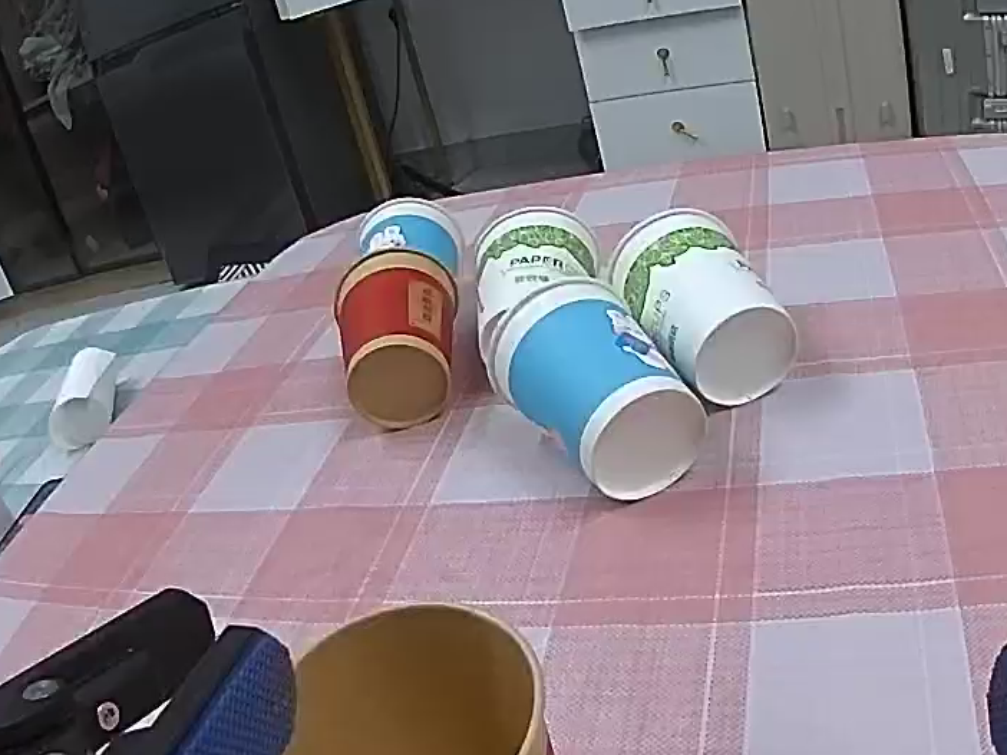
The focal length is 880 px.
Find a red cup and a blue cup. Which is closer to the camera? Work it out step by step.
Red cup: at (398, 302), depth ~ 44.7 cm
Blue cup: at (581, 366), depth ~ 35.0 cm
Compare the depths: 35.0 < 44.7
Closer: blue cup
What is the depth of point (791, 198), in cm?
59.9
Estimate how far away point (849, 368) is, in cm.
40.8
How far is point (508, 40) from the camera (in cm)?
210.7
